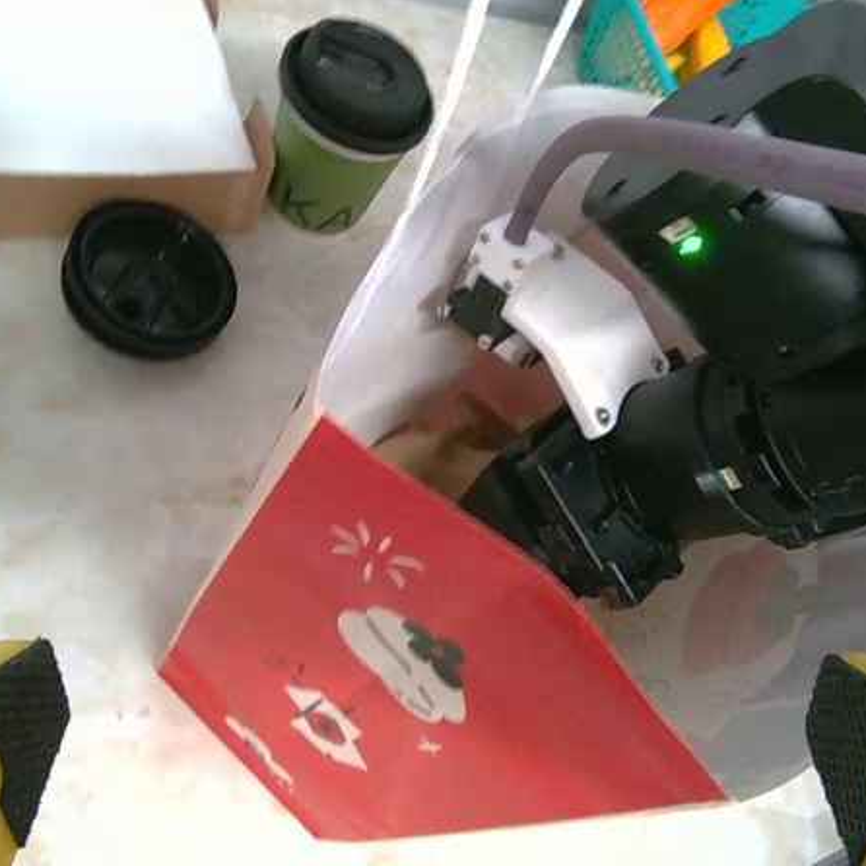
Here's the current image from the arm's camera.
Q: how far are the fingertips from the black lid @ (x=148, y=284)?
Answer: Around 37.2 centimeters.
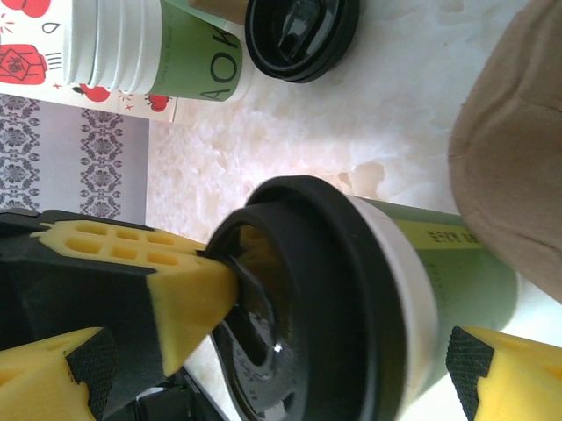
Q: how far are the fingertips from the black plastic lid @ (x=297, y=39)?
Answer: Around 22.8 centimeters.
